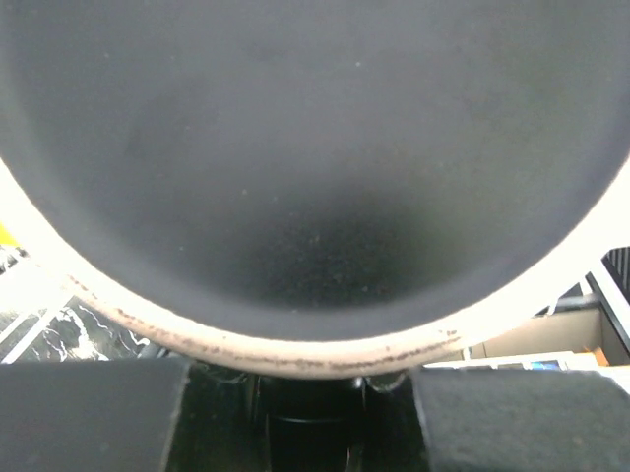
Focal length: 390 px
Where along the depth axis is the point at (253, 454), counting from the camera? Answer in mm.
71 mm
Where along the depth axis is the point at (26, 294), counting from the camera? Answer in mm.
408 mm
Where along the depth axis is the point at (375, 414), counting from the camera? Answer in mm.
52 mm
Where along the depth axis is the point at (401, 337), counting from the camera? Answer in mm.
57 mm
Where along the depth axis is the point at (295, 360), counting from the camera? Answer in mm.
57 mm
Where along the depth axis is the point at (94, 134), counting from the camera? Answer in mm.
50 mm
